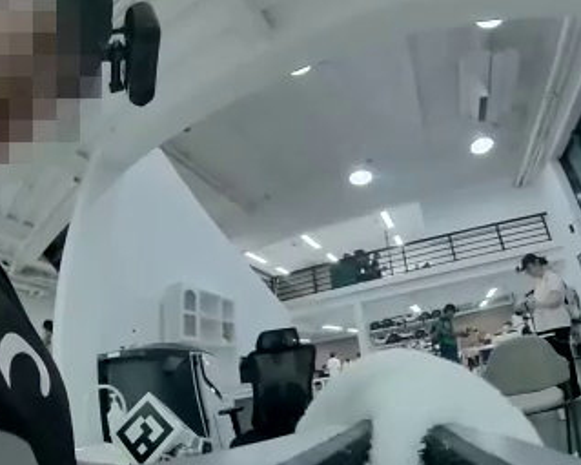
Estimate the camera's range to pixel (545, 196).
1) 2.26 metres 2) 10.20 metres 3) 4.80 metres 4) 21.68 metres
3
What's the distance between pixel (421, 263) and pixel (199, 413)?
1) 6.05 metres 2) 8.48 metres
1
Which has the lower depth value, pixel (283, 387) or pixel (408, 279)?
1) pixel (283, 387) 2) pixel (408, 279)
1
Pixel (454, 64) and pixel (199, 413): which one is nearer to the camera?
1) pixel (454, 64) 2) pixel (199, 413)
2
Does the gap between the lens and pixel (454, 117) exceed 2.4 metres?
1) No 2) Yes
2
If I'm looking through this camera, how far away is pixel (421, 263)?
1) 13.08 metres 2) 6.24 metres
2
